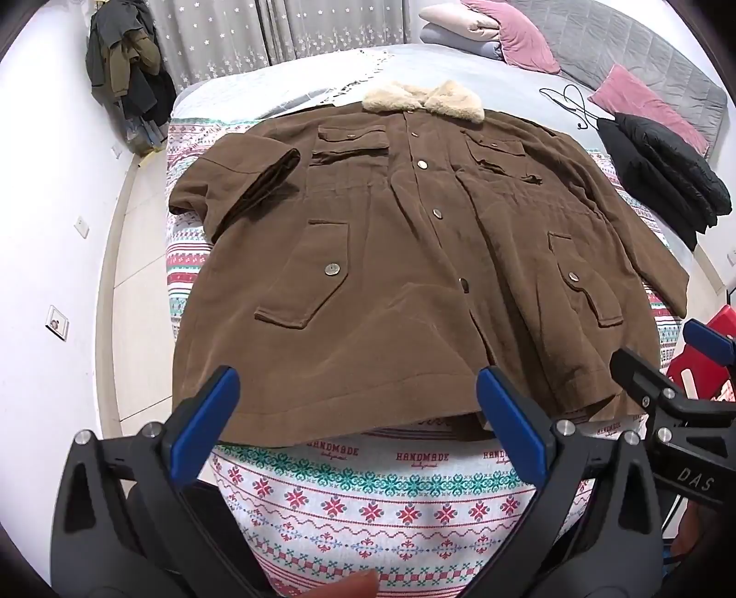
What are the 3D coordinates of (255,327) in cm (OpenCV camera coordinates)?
(-8.9, 2.4, 22.7)

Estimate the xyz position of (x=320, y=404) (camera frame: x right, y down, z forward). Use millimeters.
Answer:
(-28, 72, 182)

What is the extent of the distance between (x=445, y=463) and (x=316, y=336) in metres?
0.144

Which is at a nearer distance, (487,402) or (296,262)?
(487,402)

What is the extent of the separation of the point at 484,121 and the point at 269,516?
661 mm

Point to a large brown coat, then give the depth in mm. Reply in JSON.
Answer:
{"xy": [414, 257], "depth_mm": 258}

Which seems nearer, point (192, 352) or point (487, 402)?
point (487, 402)

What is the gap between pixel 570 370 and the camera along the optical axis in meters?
0.156

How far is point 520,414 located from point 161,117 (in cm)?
240.7

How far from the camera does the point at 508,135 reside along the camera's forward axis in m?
0.403

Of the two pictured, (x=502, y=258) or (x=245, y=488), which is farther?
(x=502, y=258)

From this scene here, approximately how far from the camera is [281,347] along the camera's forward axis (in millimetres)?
216

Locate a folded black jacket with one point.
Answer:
(663, 169)

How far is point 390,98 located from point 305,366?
53.9 cm

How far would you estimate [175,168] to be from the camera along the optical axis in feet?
1.459

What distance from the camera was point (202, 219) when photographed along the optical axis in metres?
0.334

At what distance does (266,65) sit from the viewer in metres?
1.562

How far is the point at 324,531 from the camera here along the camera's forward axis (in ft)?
0.509

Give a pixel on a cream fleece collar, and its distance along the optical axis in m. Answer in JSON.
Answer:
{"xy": [423, 101], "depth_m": 0.478}

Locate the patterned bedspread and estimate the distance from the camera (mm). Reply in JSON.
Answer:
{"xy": [368, 496], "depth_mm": 175}

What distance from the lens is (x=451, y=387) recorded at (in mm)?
167
